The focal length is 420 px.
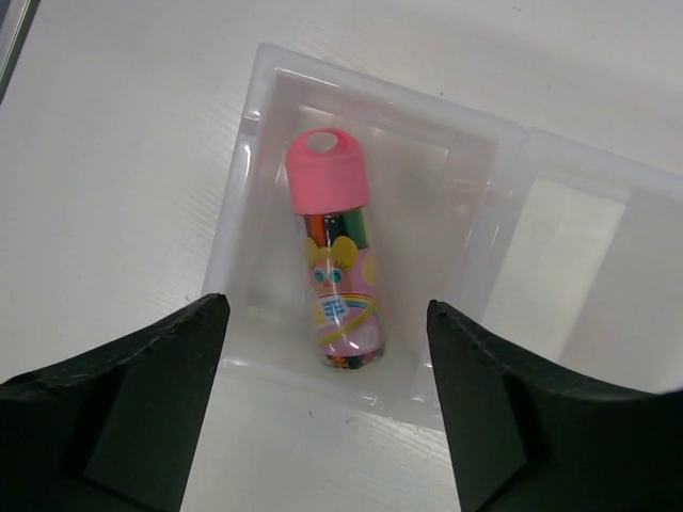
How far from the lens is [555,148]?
0.186 meters

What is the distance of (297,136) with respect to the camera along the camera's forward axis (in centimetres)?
24.7

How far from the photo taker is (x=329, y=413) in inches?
11.66

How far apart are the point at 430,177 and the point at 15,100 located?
254mm

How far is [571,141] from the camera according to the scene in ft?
0.842

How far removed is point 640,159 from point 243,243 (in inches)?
9.75

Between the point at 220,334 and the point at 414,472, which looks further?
the point at 414,472

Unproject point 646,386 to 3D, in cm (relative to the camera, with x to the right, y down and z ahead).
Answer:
(21.0, 8.7, 28.5)

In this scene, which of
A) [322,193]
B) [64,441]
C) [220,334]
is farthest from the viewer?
[322,193]

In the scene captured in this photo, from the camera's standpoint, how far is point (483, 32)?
24.3 centimetres

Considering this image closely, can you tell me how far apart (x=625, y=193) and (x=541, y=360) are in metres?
0.222

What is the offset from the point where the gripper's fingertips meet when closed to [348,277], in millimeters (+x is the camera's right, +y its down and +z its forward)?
(10, -7, 76)

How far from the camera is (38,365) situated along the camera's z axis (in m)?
0.286

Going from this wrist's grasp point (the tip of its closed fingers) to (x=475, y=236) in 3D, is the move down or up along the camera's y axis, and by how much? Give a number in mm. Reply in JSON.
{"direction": "up", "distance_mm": 27}

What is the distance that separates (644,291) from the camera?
267mm

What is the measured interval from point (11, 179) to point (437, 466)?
1.135 feet

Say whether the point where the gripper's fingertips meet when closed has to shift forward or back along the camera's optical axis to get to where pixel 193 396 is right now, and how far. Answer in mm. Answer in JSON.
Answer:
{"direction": "back", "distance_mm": 30}

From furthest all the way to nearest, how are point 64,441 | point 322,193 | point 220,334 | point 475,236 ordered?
1. point 322,193
2. point 475,236
3. point 220,334
4. point 64,441

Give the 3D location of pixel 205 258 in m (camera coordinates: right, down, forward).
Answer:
(-0.088, -0.001, 0.270)

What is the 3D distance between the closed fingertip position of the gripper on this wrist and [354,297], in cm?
7.9

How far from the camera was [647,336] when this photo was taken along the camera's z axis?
274 millimetres

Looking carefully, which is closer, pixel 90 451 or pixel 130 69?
pixel 90 451

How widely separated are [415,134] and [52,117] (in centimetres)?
21.9

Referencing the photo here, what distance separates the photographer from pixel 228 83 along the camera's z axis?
0.247 metres

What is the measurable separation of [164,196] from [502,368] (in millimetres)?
236

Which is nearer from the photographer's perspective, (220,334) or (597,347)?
(220,334)

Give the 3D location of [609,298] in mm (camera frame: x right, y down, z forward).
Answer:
(175, 25, 271)
